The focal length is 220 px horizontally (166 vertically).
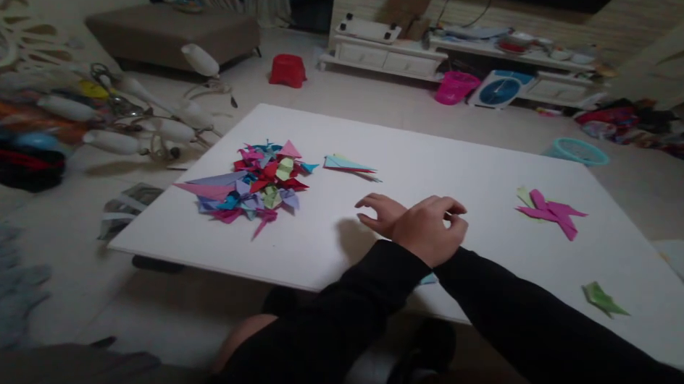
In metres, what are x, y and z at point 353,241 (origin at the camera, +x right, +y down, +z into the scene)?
(0.024, 0.135, 0.495)

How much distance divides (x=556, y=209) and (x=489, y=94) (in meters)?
1.62

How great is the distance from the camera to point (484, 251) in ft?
1.87

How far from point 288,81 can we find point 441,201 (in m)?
1.67

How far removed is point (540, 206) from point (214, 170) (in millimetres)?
881

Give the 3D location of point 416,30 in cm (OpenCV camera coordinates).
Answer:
(56.7, -161.2, 154.5)

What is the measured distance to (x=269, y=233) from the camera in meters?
0.48

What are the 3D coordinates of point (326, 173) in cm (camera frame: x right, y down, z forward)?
(-4.2, -6.7, 59.1)

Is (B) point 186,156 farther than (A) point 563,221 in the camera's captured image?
Yes

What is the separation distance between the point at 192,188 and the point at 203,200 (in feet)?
0.20

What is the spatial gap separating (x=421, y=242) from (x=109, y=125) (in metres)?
1.55

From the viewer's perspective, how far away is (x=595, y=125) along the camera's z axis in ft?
6.03

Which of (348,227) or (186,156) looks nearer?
(348,227)

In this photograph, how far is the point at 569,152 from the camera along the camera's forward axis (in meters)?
1.28

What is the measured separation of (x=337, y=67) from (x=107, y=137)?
1836 millimetres

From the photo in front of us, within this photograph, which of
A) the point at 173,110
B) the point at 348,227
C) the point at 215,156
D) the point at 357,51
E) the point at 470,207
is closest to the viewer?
the point at 348,227

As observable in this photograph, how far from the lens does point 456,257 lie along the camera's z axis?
1.119ft

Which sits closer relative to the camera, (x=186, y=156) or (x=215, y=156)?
(x=215, y=156)

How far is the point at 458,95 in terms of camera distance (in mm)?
1750

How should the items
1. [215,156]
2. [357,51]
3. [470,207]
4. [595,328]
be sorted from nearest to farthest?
1. [595,328]
2. [215,156]
3. [470,207]
4. [357,51]

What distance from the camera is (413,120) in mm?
1505

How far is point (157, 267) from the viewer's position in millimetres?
660

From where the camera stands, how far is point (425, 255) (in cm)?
27.2
